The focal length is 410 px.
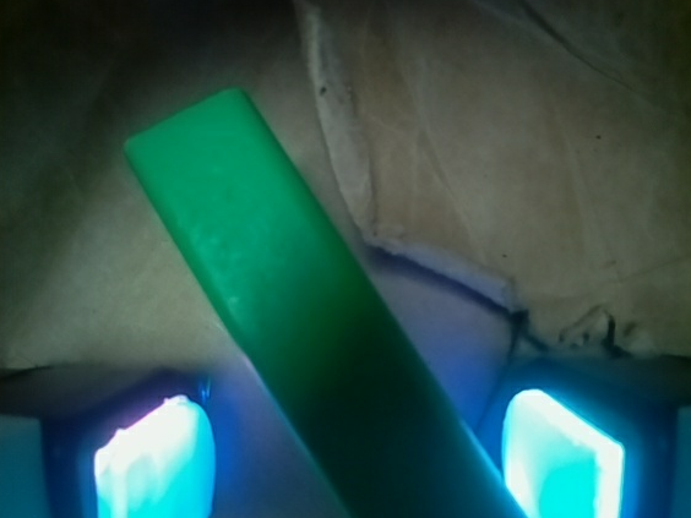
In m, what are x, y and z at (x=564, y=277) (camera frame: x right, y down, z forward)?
(0.038, 0.003, 0.070)

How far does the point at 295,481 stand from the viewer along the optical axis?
0.06 meters

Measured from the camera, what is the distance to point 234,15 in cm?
7.0

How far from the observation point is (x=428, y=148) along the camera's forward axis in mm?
70

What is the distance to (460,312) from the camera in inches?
2.66

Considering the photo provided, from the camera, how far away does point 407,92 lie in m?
0.07

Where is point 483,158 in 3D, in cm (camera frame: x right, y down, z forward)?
(2.5, -1.8, 7.1)

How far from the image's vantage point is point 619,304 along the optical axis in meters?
0.07

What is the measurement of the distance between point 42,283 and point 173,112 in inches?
1.39

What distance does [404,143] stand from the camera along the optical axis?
70mm

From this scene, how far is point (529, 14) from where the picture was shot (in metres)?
0.07

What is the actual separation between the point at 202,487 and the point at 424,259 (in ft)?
0.17

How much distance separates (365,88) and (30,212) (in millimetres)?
61
